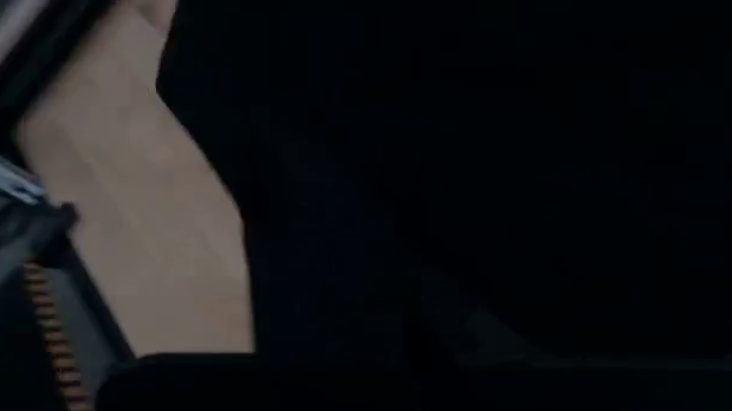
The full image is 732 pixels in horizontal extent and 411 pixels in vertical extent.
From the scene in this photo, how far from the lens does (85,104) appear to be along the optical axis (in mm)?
396

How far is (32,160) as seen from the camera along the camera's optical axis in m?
0.407

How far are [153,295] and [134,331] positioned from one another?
0.032 metres

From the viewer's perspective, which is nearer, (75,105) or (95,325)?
(95,325)

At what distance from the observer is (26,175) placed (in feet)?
1.279

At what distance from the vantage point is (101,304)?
1.048 ft

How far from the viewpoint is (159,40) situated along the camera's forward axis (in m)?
0.377

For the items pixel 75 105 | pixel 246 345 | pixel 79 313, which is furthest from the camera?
pixel 75 105

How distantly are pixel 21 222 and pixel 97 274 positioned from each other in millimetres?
126

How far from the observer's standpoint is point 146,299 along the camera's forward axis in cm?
30.4

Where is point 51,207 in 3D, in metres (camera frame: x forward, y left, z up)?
(0.375, 0.312, -0.002)

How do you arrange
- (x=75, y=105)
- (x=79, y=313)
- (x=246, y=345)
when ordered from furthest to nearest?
1. (x=75, y=105)
2. (x=79, y=313)
3. (x=246, y=345)

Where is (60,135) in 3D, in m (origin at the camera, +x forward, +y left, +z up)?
(0.399, 0.321, 0.074)

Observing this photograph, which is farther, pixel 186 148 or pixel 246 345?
pixel 186 148

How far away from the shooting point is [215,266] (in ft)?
0.944

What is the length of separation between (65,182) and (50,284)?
0.100 m

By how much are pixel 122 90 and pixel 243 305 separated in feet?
0.876

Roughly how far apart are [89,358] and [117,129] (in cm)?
20.8

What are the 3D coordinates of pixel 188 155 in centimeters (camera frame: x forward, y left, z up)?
(32.6, 15.2, 4.3)

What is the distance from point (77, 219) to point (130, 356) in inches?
5.90

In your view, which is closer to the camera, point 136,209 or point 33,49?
point 136,209

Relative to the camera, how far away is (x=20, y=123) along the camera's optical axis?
43.2 centimetres

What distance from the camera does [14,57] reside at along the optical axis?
434 mm
